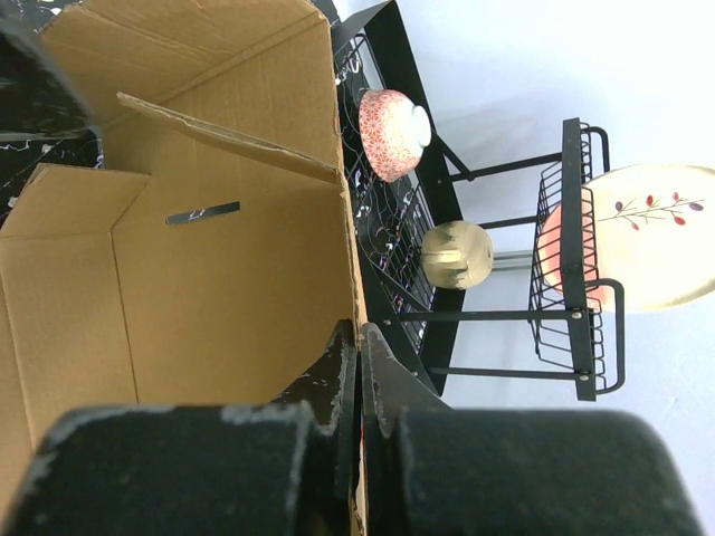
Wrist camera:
The spot at (493, 218) vs the spot at (421, 82): how much deeper into the scene is the first, in inches? Answer: 7.1 inches.
Would you say the spot at (260, 245) sits under 6 inches away from the camera? Reply YES or NO. Answer: NO.
Any idea how far the spot at (49, 223) is from the spot at (637, 149), in inches? Answer: 25.6 inches.
The spot at (637, 149) and the spot at (254, 190): which is further from the camera? Answer: The spot at (637, 149).
Need depth of the spot at (502, 350) from the camera. Use inches. Answer: 27.7 inches.
Give the 3D distance separating the spot at (493, 218) and the spot at (254, 190). Use inches. Answer: 24.0 inches.
How far into the scene is the spot at (49, 223), counting from the camera, in inches? Answer: 8.7 inches.
